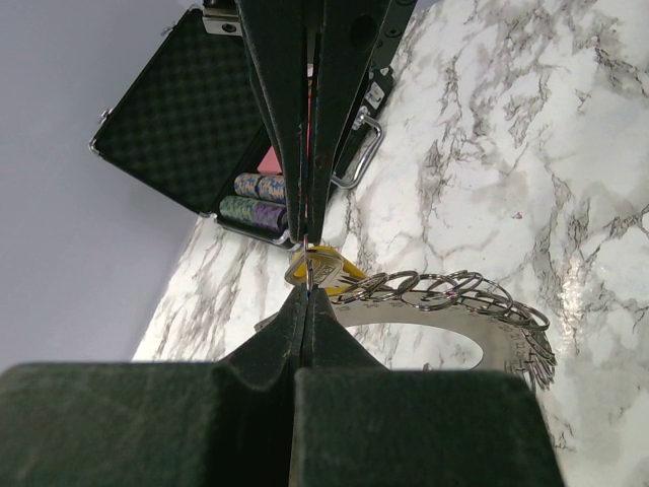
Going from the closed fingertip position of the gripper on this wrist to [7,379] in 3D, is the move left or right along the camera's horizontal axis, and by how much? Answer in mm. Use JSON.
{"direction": "left", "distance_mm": 21}

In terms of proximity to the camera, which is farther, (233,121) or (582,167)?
(233,121)

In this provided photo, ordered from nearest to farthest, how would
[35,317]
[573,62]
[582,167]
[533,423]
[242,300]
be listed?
[533,423]
[582,167]
[573,62]
[242,300]
[35,317]

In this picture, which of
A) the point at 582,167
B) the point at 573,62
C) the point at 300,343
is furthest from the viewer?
the point at 573,62

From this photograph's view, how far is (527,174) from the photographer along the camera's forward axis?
0.360 metres

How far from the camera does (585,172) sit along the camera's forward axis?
0.326m

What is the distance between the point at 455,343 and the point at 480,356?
24 mm

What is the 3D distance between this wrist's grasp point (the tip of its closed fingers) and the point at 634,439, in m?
0.222

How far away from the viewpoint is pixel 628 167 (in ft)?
1.006

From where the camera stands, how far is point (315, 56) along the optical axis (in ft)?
0.395

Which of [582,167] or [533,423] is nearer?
[533,423]

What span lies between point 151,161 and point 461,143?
46.9 cm

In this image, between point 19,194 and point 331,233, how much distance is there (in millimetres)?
466

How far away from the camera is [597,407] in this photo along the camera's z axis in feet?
0.810

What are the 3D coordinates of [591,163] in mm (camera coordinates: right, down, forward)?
(220, -70, 327)

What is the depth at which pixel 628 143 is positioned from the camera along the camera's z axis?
31.6 cm

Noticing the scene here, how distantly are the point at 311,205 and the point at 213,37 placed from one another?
0.640 m

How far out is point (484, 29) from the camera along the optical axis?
50.3 cm

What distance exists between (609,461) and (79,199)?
726mm

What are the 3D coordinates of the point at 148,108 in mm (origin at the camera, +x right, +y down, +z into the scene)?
(-283, -222, 625)

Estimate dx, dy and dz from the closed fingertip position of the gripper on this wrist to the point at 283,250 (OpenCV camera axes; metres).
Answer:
(-0.053, -0.016, 0.392)

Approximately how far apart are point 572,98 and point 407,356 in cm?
28.6

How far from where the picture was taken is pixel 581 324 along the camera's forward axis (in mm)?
275

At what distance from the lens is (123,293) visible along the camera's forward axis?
68.0 cm

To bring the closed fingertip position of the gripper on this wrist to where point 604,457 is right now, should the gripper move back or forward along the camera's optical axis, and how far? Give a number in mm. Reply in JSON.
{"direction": "forward", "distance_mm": 84}

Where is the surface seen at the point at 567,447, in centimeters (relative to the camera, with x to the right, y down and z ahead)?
(15.1, 12.5, 24.7)

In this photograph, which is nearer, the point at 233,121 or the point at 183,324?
the point at 183,324
